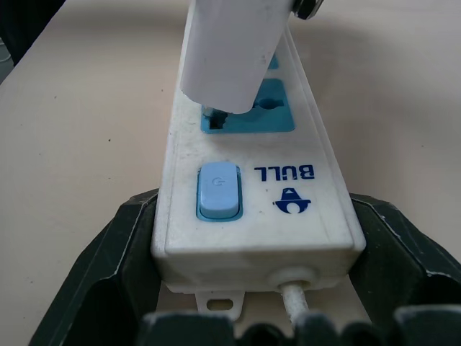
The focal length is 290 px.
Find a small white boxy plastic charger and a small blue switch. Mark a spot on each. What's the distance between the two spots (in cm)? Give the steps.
Small white boxy plastic charger: at (255, 215), depth: about 7.6 cm
Small blue switch: at (218, 179), depth: about 8.1 cm
Offset across the image: about 1.4 cm
Depth offset = 8.1 - 7.6 = 0.5 cm
Straight-line distance = sqrt(offset across the image^2 + depth offset^2) = sqrt(1.4^2 + 0.5^2) = 1.5 cm
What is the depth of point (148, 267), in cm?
7.1
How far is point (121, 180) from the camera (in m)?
0.129
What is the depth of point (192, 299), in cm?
9.4
